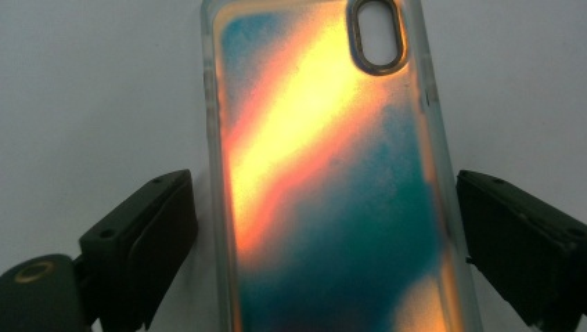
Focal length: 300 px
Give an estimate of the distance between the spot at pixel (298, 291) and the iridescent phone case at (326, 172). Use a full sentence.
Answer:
The segment joining the spot at pixel (298, 291) and the iridescent phone case at (326, 172) has a length of 40 millimeters.
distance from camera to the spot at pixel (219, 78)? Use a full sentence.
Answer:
The depth of the spot at pixel (219, 78) is 108 millimeters.
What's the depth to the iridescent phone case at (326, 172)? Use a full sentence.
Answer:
The iridescent phone case at (326, 172) is at a depth of 103 millimeters.
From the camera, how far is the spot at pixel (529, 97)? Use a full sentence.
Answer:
The range from the camera to the spot at pixel (529, 97) is 108 millimeters.
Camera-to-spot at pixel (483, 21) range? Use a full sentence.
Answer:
The spot at pixel (483, 21) lies at roughly 113 millimeters from the camera.
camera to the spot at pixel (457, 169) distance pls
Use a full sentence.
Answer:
From the lens, the spot at pixel (457, 169) is about 103 millimeters away.
